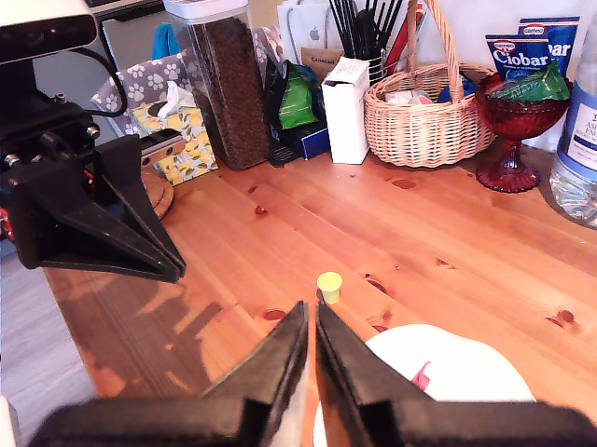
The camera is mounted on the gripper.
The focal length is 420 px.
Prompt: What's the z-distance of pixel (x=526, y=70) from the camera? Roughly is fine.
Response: In camera coordinates, pixel (x=526, y=70) has a depth of 56 cm.

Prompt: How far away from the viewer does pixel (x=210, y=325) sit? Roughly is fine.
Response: The estimated depth of pixel (x=210, y=325) from the camera is 52 cm.

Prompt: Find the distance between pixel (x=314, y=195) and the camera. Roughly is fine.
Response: The distance from the camera to pixel (x=314, y=195) is 71 cm.

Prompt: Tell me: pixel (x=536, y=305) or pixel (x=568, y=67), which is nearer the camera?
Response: The nearer to the camera, of pixel (x=536, y=305) and pixel (x=568, y=67), is pixel (x=536, y=305).

